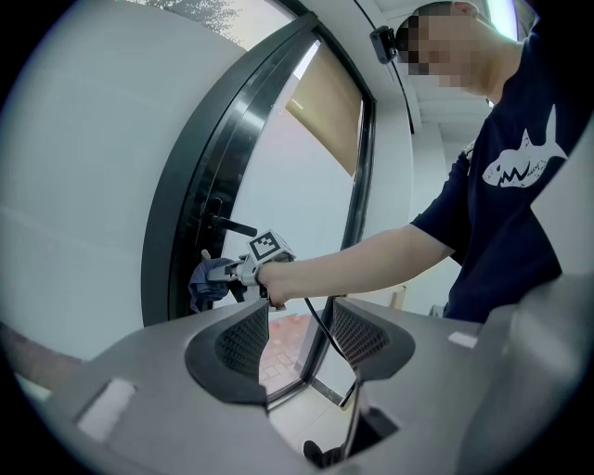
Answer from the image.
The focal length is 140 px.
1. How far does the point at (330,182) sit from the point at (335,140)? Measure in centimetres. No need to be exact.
Around 24 cm, point to point.
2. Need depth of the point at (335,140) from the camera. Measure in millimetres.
Roughly 650 mm from the viewpoint.
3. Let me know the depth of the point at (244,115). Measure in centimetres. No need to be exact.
Somewhere near 31 cm.
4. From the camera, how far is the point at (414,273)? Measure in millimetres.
The camera is 219 mm from the point at (414,273).
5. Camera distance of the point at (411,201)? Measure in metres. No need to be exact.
The camera is 0.75 m from the point at (411,201).
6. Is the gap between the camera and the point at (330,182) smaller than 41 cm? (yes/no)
No
